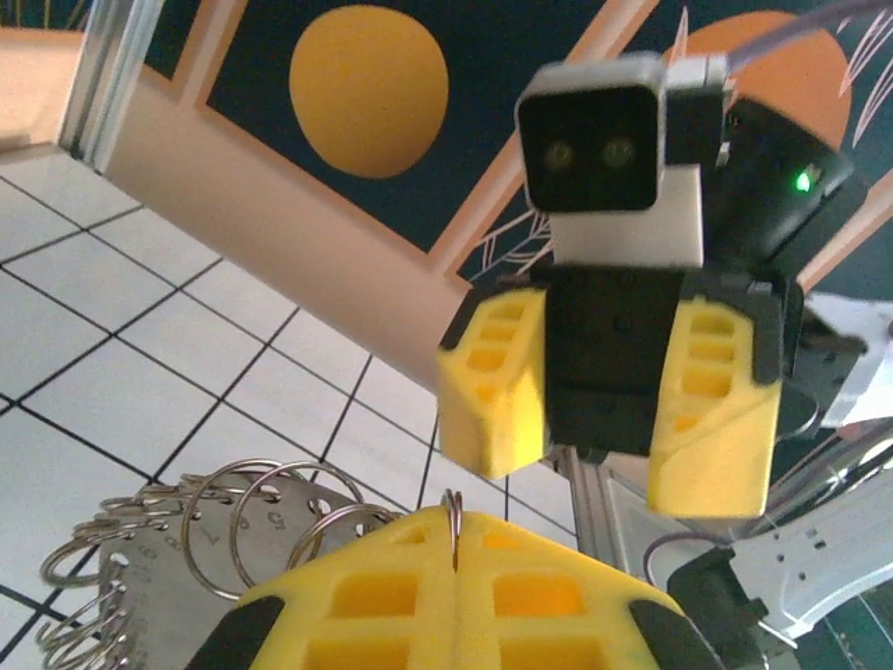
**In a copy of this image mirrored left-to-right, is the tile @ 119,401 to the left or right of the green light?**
right

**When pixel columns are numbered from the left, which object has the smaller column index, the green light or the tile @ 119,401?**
the tile

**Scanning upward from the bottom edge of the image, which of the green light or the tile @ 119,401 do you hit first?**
the tile

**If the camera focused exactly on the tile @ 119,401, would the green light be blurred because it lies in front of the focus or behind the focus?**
in front of the focus

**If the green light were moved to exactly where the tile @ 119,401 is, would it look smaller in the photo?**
yes

